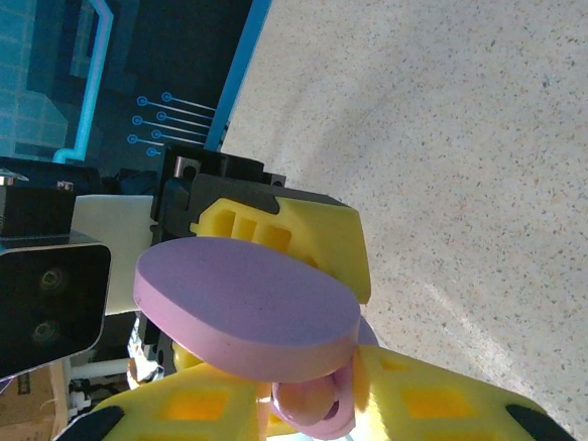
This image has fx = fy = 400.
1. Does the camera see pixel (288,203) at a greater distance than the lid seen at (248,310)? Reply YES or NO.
YES
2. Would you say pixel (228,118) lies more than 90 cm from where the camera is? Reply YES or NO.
NO
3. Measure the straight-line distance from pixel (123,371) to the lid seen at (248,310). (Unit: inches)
106.6 in
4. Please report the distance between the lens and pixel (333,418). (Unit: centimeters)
9.4 cm
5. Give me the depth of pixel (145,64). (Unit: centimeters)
66.7 cm
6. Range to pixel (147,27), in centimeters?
63.8 cm
